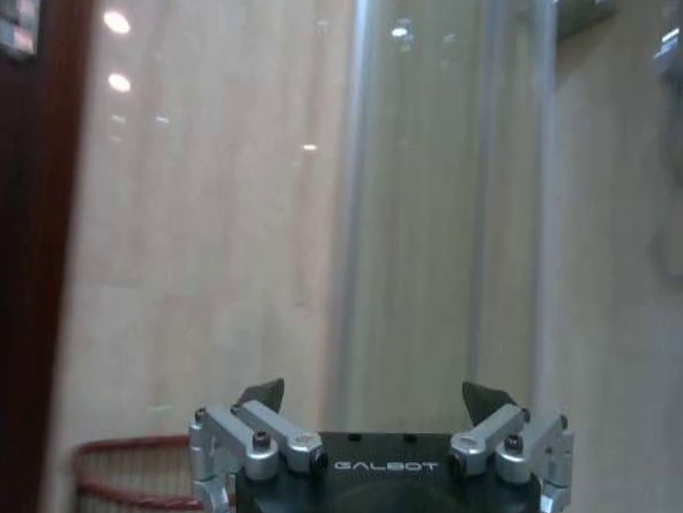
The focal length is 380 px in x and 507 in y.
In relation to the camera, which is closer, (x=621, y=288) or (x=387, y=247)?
(x=387, y=247)

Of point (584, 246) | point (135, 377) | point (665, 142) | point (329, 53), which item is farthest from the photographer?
point (584, 246)

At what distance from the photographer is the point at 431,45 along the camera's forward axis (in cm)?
73.0

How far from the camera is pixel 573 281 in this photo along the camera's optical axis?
47.97 inches

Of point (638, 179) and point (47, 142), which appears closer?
point (47, 142)

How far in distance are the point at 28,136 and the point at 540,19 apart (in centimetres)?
86.6

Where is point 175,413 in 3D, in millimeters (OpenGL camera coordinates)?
(-313, -222, -716)

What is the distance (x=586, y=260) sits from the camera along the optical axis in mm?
1193

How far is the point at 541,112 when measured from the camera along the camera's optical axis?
54.4 centimetres

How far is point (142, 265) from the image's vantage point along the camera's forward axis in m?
0.693

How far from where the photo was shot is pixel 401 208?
0.751 metres

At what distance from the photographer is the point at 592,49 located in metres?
1.264

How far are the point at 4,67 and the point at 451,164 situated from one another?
2.554ft

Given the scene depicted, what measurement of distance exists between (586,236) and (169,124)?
4.031ft

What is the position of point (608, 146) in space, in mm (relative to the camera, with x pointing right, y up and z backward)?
(859, 266, -1185)

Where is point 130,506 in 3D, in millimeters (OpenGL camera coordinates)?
(-271, -241, -487)

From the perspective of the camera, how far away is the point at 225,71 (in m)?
0.771

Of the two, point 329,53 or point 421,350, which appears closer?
point 421,350

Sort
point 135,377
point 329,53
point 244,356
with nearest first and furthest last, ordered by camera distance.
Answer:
point 135,377, point 244,356, point 329,53

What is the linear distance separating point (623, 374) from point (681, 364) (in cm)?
13.6

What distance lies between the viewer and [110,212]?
2.196 ft

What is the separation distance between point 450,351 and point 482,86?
326 millimetres

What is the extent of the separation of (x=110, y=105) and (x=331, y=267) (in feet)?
1.578
